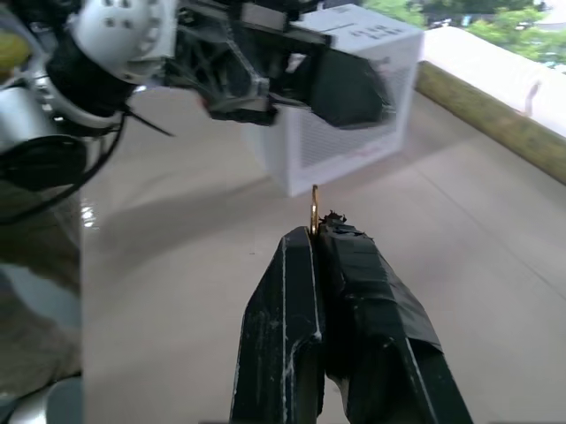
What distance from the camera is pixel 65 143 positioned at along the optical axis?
0.240 metres

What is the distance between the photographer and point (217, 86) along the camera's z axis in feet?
0.445

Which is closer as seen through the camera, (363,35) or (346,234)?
(346,234)

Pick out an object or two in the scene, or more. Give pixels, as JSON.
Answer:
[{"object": "small flat gold coin", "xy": [315, 210]}]

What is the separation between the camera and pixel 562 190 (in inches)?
15.13

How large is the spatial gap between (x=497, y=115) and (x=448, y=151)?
8.2 centimetres

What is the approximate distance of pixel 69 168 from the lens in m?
0.253

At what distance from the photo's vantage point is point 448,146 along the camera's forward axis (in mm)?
453

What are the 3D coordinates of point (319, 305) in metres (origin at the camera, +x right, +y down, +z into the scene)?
(0.008, 0.017, 0.064)

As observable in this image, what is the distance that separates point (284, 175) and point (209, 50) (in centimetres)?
24.1

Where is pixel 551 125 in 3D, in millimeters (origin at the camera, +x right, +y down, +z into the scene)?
(324, -101, 405)

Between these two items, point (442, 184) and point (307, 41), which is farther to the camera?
point (442, 184)

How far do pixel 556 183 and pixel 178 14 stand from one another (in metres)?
0.442

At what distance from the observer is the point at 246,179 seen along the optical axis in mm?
416

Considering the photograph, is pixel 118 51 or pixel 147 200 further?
pixel 147 200

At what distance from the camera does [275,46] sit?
156 mm

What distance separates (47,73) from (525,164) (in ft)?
1.614

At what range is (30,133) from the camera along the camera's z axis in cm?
22.7
